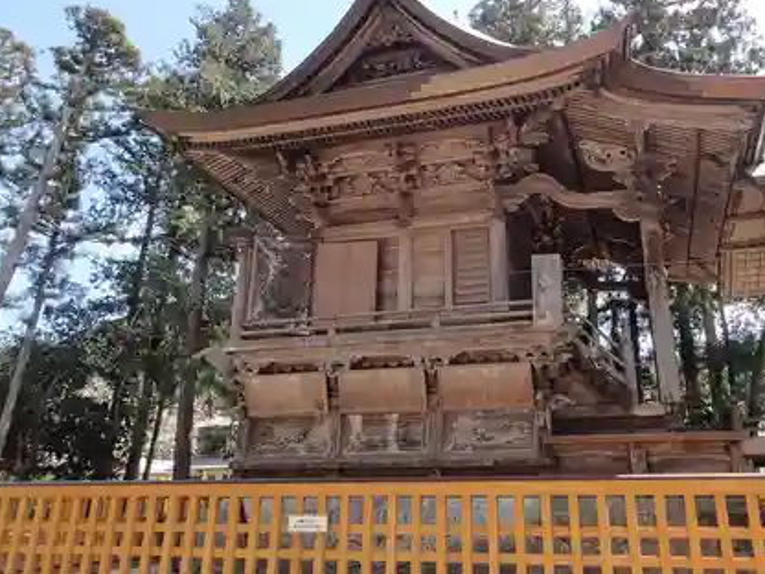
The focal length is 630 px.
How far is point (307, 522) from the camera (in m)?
4.336
